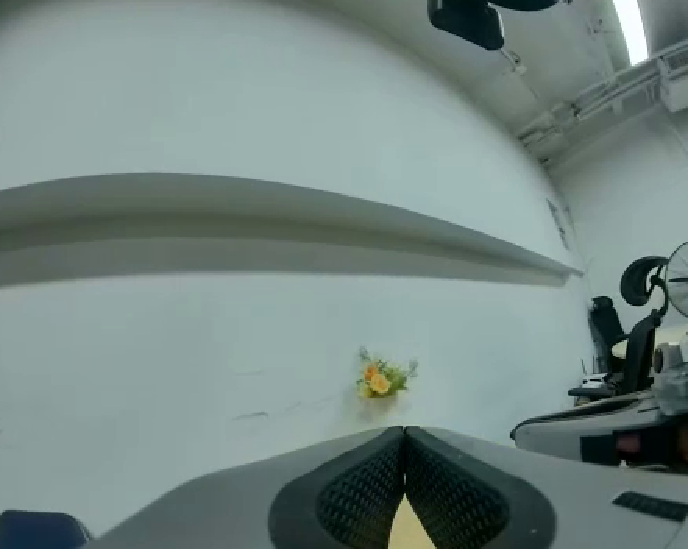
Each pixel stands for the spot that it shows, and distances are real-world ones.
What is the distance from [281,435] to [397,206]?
2.245 ft

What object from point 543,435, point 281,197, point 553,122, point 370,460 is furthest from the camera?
point 553,122

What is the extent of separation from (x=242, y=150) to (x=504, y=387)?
1.298 m

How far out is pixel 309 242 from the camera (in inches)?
27.87

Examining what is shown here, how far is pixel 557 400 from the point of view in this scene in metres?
1.021

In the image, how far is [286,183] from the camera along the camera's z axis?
1.779ft

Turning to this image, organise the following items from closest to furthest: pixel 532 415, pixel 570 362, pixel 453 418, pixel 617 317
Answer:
pixel 453 418
pixel 532 415
pixel 570 362
pixel 617 317

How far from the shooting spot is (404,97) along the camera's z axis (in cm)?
99.4

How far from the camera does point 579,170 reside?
208.6 centimetres

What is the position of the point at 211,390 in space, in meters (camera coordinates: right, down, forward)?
(-0.308, 0.244, 0.474)

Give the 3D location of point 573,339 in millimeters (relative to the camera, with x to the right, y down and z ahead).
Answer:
(2029, 519, 1414)

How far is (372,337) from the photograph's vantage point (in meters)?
0.677

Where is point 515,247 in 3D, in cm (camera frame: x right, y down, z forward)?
(88.6, -17.7, 103.5)

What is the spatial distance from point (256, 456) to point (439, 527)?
56.7 cm

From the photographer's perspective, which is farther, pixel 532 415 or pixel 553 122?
pixel 553 122

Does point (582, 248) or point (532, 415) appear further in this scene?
point (582, 248)

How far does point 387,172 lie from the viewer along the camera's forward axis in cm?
71.4

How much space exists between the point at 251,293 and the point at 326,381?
291 mm

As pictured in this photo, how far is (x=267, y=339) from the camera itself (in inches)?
22.26

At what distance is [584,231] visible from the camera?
200.2 cm

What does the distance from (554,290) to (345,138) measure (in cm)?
196.2

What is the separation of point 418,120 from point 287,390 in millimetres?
1163

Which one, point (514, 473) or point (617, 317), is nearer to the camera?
point (514, 473)
